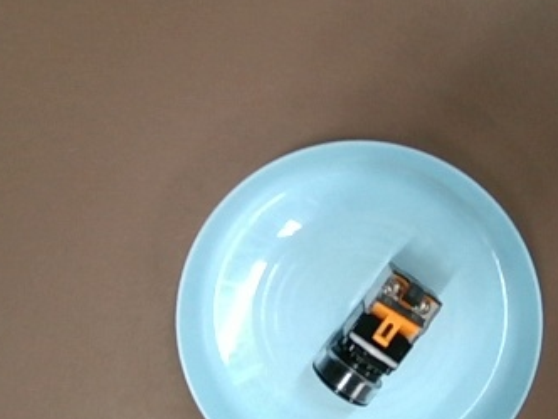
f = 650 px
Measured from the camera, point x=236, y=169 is 34.8 cm away.
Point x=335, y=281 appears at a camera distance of 33.9 cm.
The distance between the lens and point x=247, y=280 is 34.2 cm.
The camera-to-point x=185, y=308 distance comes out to 34.0 cm.
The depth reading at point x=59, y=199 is 36.0 cm.
